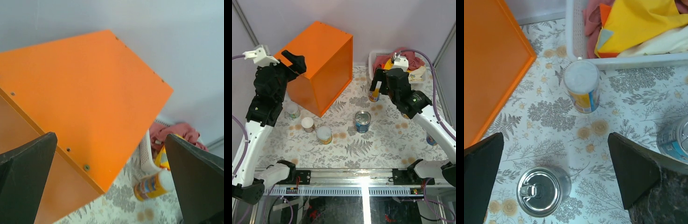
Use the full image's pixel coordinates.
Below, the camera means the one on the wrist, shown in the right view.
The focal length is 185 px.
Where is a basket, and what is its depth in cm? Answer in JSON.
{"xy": [570, 26], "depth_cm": 40.8}
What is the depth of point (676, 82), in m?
0.43
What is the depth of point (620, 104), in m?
0.44
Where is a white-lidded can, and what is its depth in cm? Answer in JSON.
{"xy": [581, 90], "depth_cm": 32.2}
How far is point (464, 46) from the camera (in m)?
0.33
